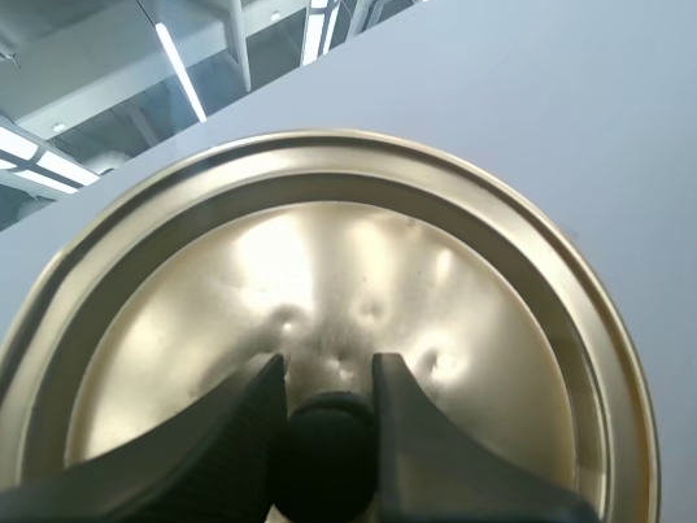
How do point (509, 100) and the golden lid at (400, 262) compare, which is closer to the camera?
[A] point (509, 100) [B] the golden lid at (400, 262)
[B]
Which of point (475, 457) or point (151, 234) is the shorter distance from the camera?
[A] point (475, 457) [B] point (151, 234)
[A]
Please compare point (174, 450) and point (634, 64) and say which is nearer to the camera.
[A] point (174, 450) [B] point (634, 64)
[A]
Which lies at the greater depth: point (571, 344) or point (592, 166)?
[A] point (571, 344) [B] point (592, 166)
[B]
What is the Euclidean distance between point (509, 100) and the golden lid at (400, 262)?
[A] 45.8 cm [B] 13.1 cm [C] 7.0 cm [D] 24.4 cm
[B]
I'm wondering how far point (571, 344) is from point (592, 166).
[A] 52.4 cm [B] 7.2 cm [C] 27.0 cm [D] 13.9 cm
[D]
